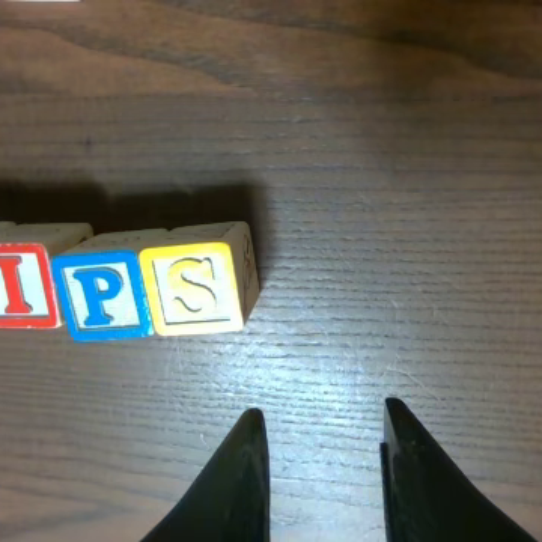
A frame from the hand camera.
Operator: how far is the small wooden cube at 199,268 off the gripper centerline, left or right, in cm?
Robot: Something like 3.5 cm to the left.
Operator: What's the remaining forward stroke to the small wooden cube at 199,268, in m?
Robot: 0.066 m from the fingertips.
